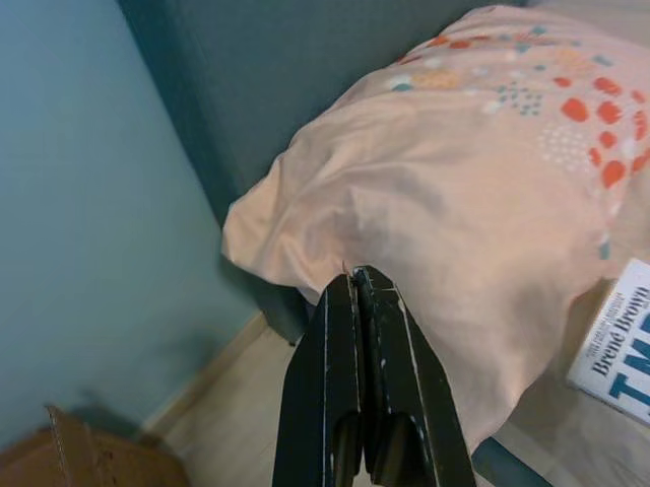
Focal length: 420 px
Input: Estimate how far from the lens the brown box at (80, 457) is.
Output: About 433 millimetres
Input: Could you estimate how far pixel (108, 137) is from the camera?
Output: About 422 millimetres
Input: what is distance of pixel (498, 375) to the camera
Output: About 357 millimetres
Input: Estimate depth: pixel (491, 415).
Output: About 364 millimetres
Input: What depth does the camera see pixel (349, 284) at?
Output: About 97 millimetres
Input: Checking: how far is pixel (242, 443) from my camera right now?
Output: About 803 millimetres
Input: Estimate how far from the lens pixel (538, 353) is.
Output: About 368 millimetres
